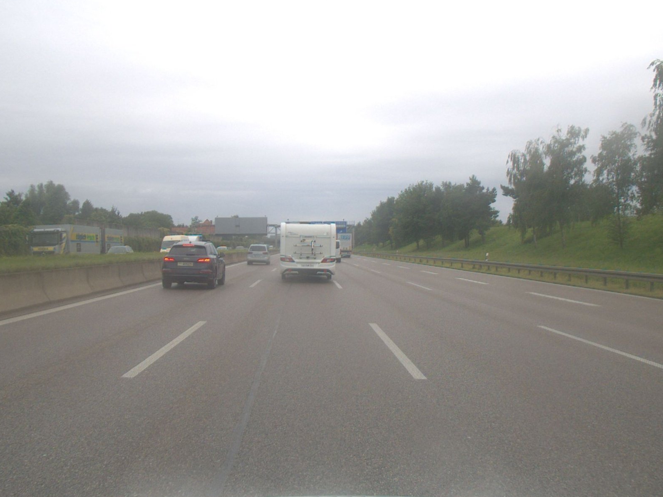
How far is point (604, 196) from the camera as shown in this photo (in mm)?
52664

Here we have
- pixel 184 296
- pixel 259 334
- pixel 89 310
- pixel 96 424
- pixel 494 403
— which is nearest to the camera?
pixel 96 424

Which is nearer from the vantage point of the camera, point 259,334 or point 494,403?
point 494,403

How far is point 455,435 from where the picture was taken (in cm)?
566

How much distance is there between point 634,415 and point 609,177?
5217 cm

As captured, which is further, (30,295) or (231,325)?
(30,295)

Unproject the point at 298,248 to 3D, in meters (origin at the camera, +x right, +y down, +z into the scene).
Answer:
(-1.41, 0.01, 28.44)

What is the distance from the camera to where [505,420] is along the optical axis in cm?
621

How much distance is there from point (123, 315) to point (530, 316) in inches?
367

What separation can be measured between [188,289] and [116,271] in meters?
2.52

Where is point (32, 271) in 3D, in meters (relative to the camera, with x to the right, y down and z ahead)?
(-7.41, 0.55, 16.67)

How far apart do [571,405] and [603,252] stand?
52.7m

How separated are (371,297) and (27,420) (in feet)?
52.2

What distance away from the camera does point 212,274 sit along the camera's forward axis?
23111mm

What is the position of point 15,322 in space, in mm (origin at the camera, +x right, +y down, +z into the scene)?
(-6150, 1383, 13103)

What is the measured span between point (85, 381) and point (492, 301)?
15.1m

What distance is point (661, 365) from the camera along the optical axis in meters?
9.38

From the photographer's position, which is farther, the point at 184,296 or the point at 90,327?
the point at 184,296

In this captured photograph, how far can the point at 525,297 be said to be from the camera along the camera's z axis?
22704 millimetres

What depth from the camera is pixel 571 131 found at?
65.0 metres

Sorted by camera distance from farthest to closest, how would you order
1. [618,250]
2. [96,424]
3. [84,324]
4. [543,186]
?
[543,186], [618,250], [84,324], [96,424]

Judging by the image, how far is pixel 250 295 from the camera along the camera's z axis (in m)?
21.5

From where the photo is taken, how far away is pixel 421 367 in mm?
8921
